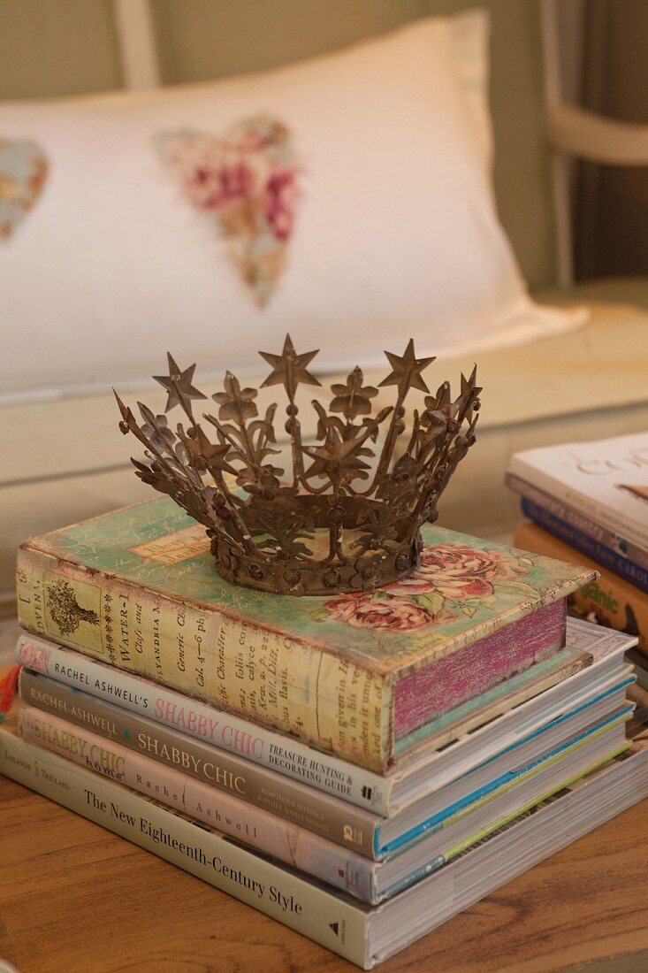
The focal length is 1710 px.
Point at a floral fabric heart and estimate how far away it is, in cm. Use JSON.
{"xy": [242, 193], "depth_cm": 154.3}
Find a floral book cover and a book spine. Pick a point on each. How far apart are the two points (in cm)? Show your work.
Floral book cover: at (332, 623), depth ≈ 84.0 cm
Book spine: at (206, 725), depth ≈ 86.7 cm
Difference across the image ≈ 8.4 cm
Depth difference = 86.7 − 84.0 = 2.7 cm
Straight-line distance = √(difference across the image² + depth difference²) = √(8.4² + 2.7²) = 8.8 cm
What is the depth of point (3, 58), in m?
1.74
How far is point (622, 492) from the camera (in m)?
1.03
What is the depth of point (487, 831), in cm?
85.9
